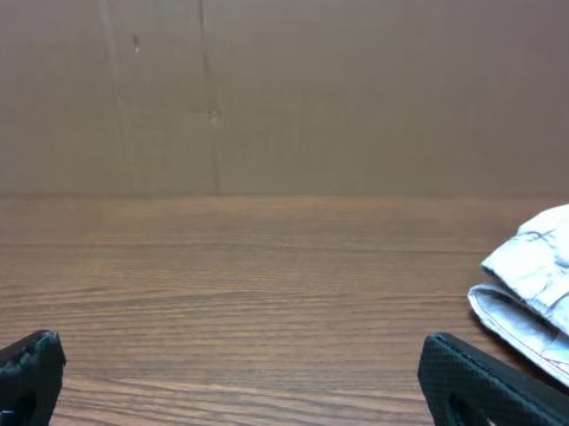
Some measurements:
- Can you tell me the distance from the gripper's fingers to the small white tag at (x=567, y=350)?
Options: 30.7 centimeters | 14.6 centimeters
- 30.7 centimeters
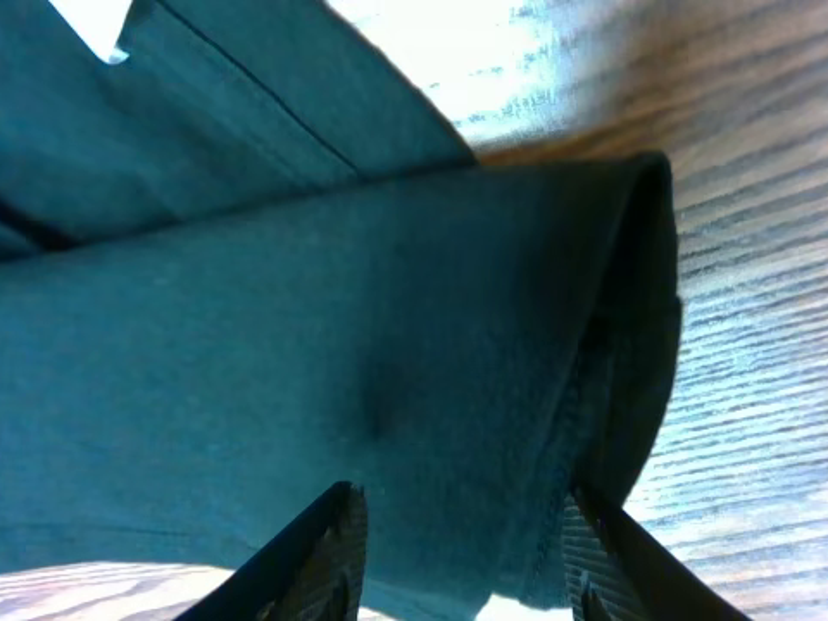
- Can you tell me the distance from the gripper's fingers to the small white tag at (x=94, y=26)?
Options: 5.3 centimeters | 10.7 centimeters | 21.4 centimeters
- 10.7 centimeters
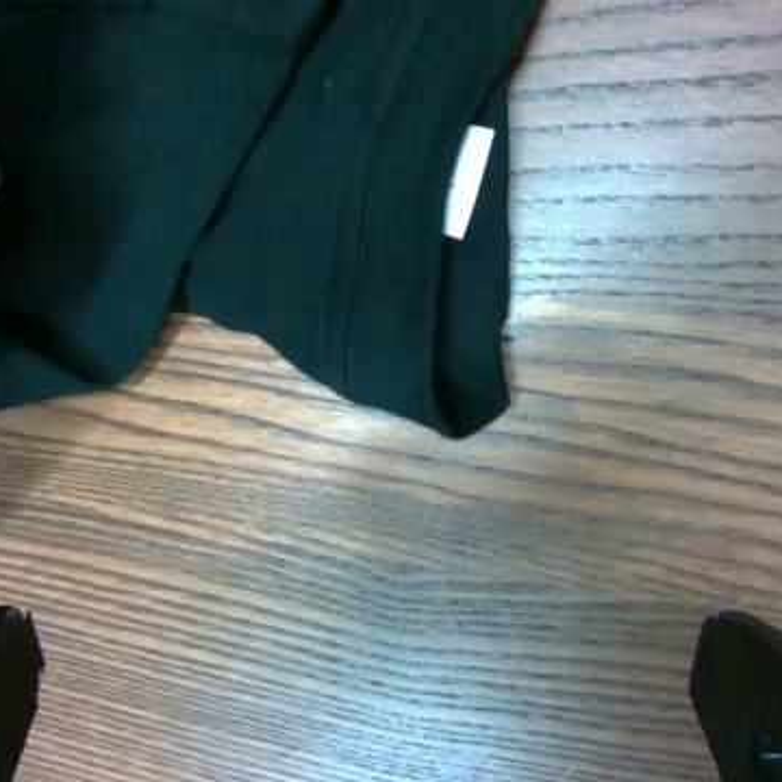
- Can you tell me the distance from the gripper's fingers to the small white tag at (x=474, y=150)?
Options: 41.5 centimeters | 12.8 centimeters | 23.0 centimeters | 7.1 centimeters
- 12.8 centimeters
